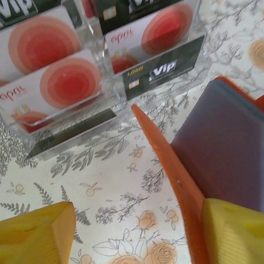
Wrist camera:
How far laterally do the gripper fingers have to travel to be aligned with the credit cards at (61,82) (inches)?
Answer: 2.5 to the left
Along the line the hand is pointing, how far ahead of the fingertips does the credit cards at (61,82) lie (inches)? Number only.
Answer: 4.4
